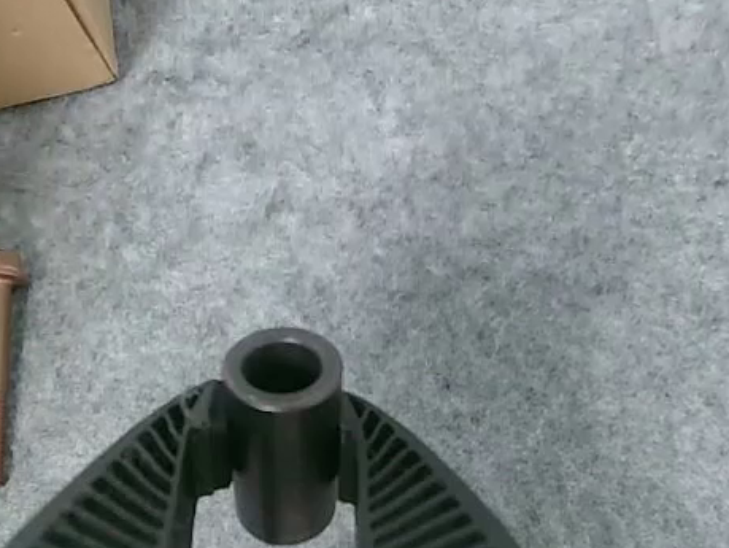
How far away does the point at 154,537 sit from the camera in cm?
9.1

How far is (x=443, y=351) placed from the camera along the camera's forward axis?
22.7cm

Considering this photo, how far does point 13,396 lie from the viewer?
224 millimetres

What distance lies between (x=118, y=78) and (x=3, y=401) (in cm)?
12.2

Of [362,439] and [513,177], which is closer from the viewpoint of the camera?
[362,439]

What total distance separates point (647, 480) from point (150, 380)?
0.503 feet

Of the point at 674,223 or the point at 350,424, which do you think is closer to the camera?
the point at 350,424

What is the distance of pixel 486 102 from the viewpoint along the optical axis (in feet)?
0.838

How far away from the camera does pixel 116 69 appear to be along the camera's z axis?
258mm

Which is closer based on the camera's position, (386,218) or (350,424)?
(350,424)

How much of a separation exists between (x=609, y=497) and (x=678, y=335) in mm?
55

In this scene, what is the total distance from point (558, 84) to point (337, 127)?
0.079 m

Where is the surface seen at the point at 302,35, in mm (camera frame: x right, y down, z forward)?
(-23, -88, 267)

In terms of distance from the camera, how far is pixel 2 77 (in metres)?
0.242

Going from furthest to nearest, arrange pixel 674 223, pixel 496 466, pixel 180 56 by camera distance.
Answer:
1. pixel 180 56
2. pixel 674 223
3. pixel 496 466

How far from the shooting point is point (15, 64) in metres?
0.238

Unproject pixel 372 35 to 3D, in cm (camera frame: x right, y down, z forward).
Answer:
(0.3, -8.7, 26.6)

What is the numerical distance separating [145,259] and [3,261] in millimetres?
44

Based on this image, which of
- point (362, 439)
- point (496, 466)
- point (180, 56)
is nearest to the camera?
point (362, 439)

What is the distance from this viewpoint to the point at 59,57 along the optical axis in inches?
9.46

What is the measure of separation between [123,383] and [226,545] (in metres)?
0.060

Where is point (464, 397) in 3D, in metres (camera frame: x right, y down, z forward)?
(0.031, 0.038, 0.222)

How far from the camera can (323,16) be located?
0.884 ft
